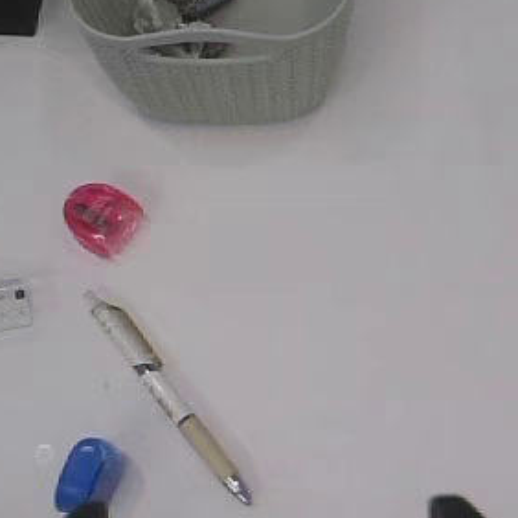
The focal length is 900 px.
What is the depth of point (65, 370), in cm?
49.1
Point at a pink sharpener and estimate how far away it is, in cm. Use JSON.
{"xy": [103, 215], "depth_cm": 50.7}
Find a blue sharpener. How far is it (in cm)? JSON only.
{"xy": [94, 467], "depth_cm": 43.4}
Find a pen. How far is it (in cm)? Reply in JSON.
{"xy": [111, 316], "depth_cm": 49.1}
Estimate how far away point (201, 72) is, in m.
0.472
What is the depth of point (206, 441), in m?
0.461
